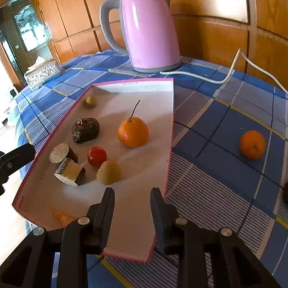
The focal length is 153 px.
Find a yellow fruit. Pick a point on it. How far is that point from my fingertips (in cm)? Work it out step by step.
Where the fingertips would meet: at (133, 193), depth ≈ 12.9 cm
Yellow fruit: at (109, 173), depth ≈ 16.5 cm
Ahead = object depth - fingertip depth = 16.5 - 12.9 = 3.6 cm
Right of the fingertips ≈ -2.6 cm
Down from the fingertips ≈ -1.2 cm
Distance = √(ahead² + right² + down²) = √(3.6² + (-2.6)² + (-1.2)²) = 4.6 cm
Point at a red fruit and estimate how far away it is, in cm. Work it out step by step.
Location: (97, 156)
Edge pixels: (89, 164), (103, 148)
Span in pixels = √((103 - 89)² + (164 - 148)²) = 21 px
Physical span ≈ 2.7 cm
Depth = focal length · physical span / span in pixels = 153 · 2.7 / 21 = 19.7 cm
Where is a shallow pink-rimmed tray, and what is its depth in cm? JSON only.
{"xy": [160, 117], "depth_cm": 24.0}
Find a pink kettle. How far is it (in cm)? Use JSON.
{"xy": [148, 28], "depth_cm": 27.8}
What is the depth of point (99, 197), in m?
0.172
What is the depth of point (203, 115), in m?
0.231
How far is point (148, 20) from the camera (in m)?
0.262
